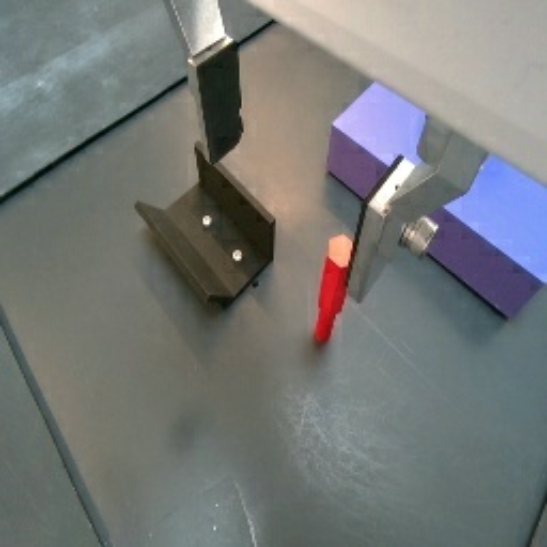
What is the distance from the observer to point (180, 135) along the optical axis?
1.453 feet

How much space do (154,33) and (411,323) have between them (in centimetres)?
44.2

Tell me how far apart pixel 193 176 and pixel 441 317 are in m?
0.301

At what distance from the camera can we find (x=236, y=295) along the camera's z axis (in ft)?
1.086

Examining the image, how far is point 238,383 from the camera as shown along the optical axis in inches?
11.78

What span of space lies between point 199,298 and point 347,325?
0.484 feet

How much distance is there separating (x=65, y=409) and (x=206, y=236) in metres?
0.179

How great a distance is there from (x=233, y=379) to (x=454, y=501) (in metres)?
0.192

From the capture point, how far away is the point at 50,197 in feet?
1.299

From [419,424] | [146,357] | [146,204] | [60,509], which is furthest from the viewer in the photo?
[146,204]

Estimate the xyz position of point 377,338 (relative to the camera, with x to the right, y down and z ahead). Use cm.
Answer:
(10.5, 4.7, 31.8)

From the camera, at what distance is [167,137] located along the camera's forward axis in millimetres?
441

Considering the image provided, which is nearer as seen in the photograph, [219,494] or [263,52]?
[219,494]

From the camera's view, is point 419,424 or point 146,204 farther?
point 146,204

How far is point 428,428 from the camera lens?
282 mm

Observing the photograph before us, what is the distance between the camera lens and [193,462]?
27.1 centimetres

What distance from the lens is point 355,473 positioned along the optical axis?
26.7 centimetres

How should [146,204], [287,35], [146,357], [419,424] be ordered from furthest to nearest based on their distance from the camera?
[287,35] → [146,204] → [146,357] → [419,424]

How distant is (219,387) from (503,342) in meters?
0.270

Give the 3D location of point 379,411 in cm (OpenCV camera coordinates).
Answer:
(9.7, 9.0, 28.8)

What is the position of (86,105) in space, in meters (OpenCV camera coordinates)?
(-0.235, -0.164, 0.430)

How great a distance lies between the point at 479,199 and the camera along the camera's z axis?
0.320 m

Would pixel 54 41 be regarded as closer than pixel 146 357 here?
No
